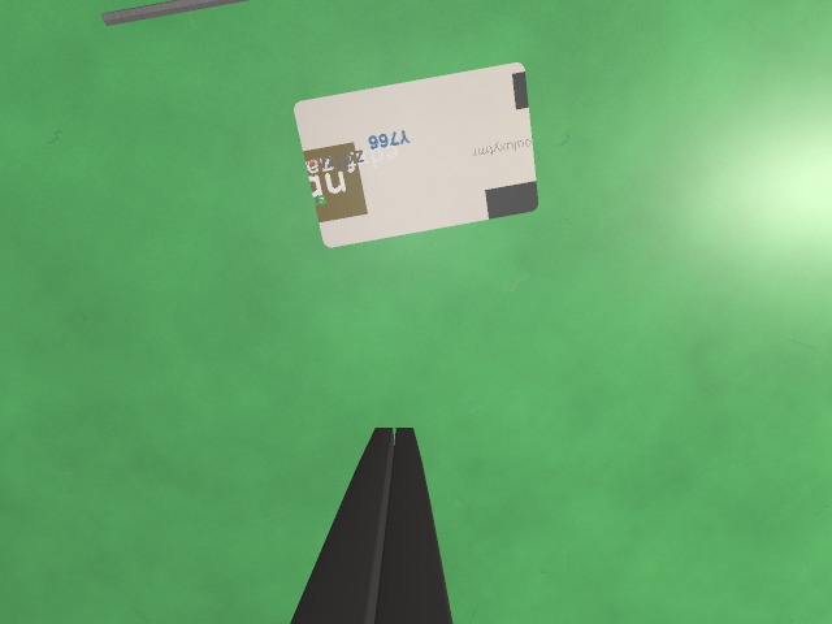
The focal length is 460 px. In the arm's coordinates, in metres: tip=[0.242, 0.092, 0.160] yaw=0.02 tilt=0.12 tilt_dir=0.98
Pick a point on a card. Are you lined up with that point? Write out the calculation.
Card: at (419, 155)
Going straight down, the gripper lands at: (394, 365)
Gap right in the image ≈ 0.012 m
Gap up in the image ≈ 0.086 m
Image right, in the arm's axes = (cos(yaw), sin(yaw)) = (cos(0.02), sin(0.02)) = (1.000, 0.020)
Image up, in the arm's axes = (-sin(yaw), cos(yaw)) = (-0.020, 1.000)
Move = gap right × image right + gap up × image up = 0.012 × (1.000, 0.020) + 0.086 × (-0.020, 1.000) = (0.010, 0.086) m
Goal = tip + move = (0.242, 0.092) + (0.010, 0.086) = (0.252, 0.178) m
Distance to move = √(0.010² + 0.086²) = 0.087 m
Lined up (within 0.02 m)? 0.087 ≥ 0.02, so no
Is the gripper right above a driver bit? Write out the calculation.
Driver bit: at (160, 9)
Going straight down, the gripper lands at: (394, 365)
Gap right in the image ≈ -0.076 m
Gap up in the image ≈ 0.133 m
Image right, in the arm's axes = (cos(yaw), sin(yaw)) = (cos(0.02), sin(0.02)) = (1.000, 0.020)
Image up, in the arm's axes = (-sin(yaw), cos(yaw)) = (-0.020, 1.000)
Move = gap right × image right + gap up × image up = -0.076 × (1.000, 0.020) + 0.133 × (-0.020, 1.000) = (-0.079, 0.131) m
Goal = tip + move = (0.242, 0.092) + (-0.079, 0.131) = (0.163, 0.223) m
Distance to move = √((-0.079)² + 0.131²) = 0.153 m
Lined up (within 0.02 m)? 0.153 ≥ 0.02, so no
